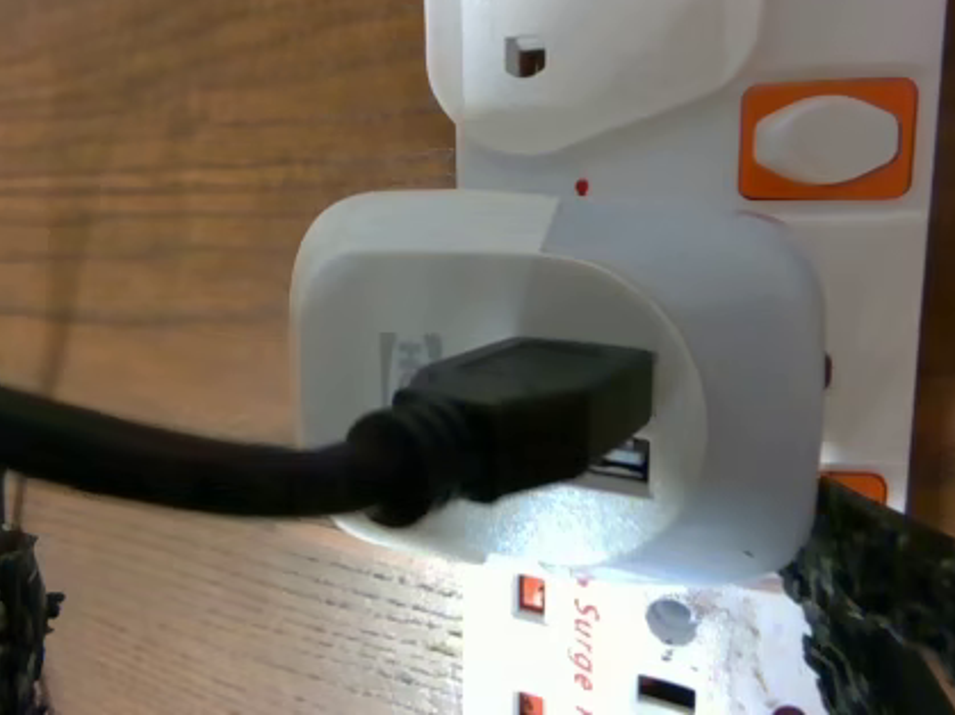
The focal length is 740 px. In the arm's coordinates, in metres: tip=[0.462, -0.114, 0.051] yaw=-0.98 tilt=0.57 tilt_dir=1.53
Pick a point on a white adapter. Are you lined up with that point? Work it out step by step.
White adapter: at (441, 272)
Where the gripper would land: (394, 562)
Error right in the picture ~ 0.007 m
Error up in the picture ~ 0.040 m
Picture right, in the arm's axes = (cos(yaw), sin(yaw)) = (cos(-0.98), sin(-0.98)) = (0.557, -0.830)
Picture up, in the arm's axes = (-sin(yaw), cos(yaw)) = (0.830, 0.557)
Move = error right * picture right + error up * picture up = 0.007 * (0.557, -0.830) + 0.040 * (0.830, 0.557) = (0.037, 0.016) m
New position = tip + move = (0.462, -0.114) + (0.037, 0.016) = (0.499, -0.098) m
Distance to move = sqrt(0.037**2 + 0.016**2) = 0.040 m
Lined up (within 0.02 m)? 0.040 >= 0.02, so no
